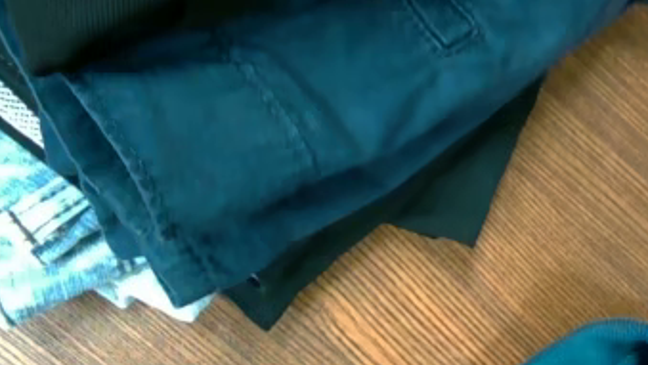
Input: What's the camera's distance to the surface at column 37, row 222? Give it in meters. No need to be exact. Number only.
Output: 0.18
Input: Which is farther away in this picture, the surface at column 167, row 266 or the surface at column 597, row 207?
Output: surface at column 597, row 207
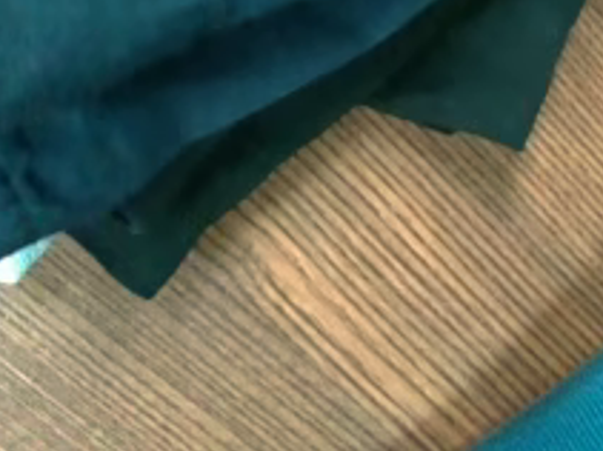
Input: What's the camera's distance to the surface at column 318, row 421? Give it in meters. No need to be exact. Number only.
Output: 0.20
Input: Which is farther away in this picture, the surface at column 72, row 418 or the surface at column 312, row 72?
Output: surface at column 72, row 418
